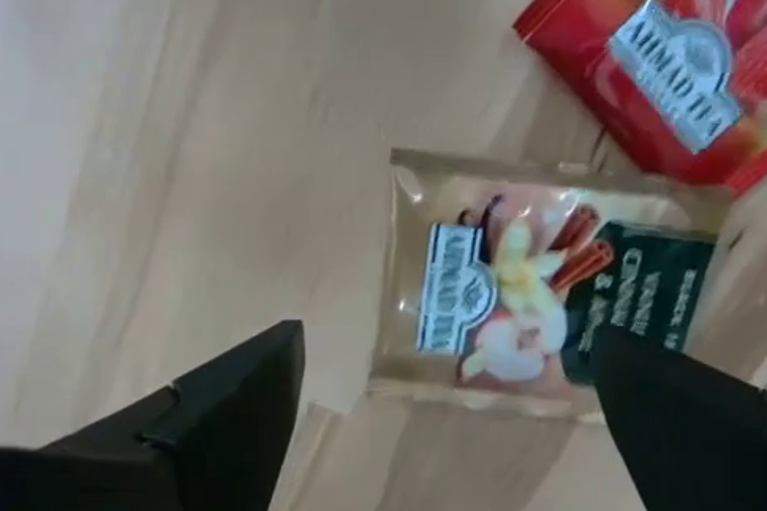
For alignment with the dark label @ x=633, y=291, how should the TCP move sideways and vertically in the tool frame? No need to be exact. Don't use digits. Four centimetres to the right, one centimetre up
